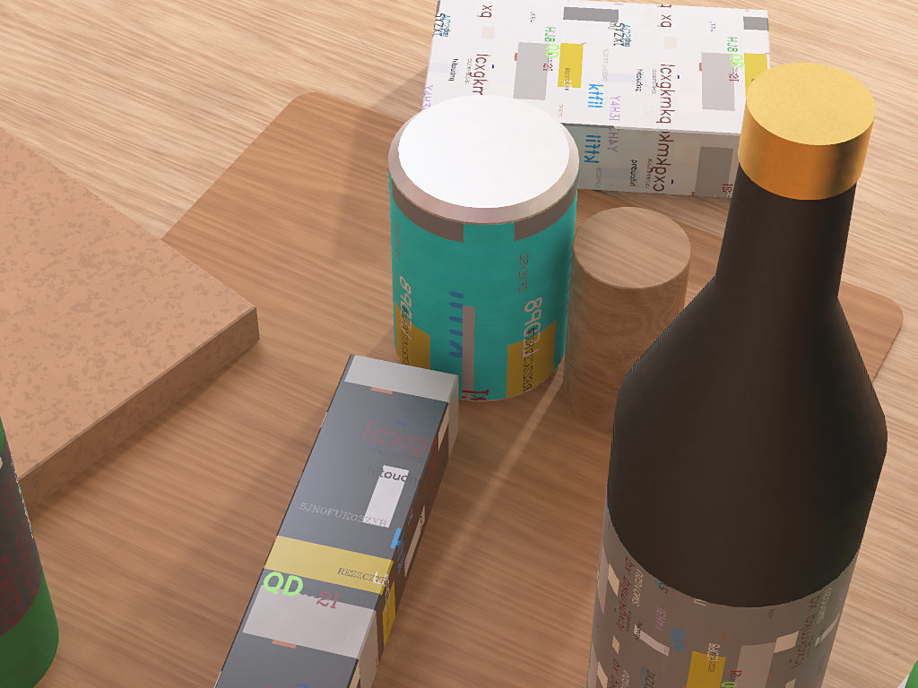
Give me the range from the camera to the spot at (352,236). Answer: 32.6 inches.
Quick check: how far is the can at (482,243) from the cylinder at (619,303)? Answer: 2.2 inches.
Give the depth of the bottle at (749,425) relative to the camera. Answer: 18.6 inches.
